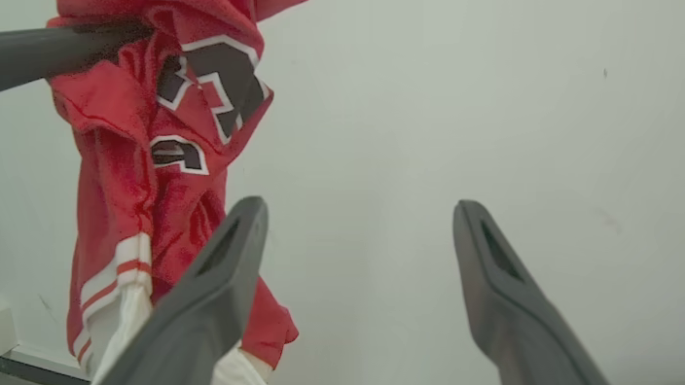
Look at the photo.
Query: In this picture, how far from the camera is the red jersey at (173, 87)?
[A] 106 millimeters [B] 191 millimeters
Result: [B] 191 millimeters
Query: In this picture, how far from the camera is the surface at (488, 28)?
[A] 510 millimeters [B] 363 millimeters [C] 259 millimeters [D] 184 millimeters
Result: [A] 510 millimeters
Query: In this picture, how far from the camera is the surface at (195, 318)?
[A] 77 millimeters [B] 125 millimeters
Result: [A] 77 millimeters
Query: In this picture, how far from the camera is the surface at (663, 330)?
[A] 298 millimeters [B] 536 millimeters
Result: [B] 536 millimeters
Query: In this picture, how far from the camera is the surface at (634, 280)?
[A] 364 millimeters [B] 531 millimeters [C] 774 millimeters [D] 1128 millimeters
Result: [B] 531 millimeters
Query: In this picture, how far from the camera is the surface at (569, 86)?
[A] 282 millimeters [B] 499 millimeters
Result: [B] 499 millimeters
